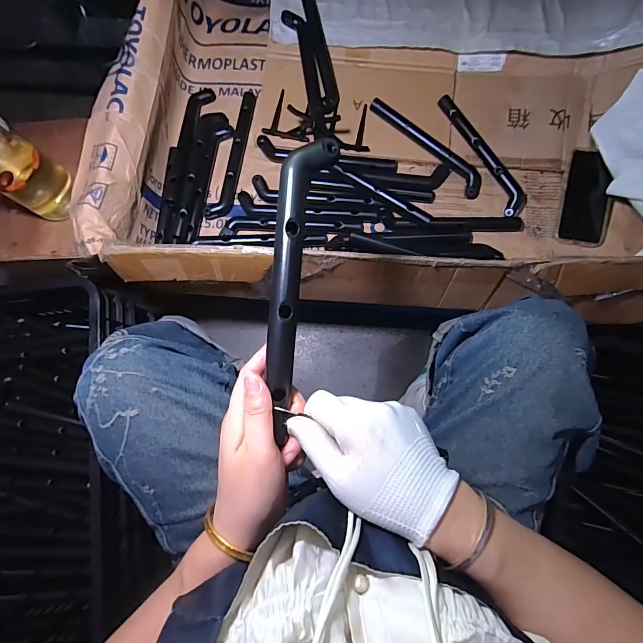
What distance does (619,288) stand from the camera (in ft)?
1.79

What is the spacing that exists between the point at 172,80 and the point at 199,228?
25.6 centimetres

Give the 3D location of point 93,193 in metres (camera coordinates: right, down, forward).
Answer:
(-0.323, -0.181, 0.549)

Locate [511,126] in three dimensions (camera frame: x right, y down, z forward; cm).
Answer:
(33.3, -34.2, 67.7)

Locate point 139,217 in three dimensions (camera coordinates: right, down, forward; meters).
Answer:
(-0.297, -0.169, 0.631)

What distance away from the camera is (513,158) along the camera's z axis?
2.202ft

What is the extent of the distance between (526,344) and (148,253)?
1.617 feet

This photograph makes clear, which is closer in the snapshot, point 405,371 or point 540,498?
point 540,498

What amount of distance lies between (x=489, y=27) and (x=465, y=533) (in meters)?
0.78

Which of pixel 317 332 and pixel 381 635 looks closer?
pixel 381 635

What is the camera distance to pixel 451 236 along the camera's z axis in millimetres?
656

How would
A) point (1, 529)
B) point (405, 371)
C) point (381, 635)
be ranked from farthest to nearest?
1. point (405, 371)
2. point (1, 529)
3. point (381, 635)

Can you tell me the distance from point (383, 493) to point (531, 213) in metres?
0.61

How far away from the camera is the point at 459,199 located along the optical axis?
0.69 meters

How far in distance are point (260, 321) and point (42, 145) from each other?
526 millimetres

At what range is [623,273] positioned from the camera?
0.52 meters

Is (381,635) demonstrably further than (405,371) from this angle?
No

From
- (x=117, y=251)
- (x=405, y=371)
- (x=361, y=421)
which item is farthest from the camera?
(x=405, y=371)

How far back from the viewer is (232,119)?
0.70m

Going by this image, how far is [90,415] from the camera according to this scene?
0.42 m

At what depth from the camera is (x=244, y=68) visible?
0.72 m

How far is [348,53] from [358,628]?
0.82 meters

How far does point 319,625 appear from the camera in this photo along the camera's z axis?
8.26 inches
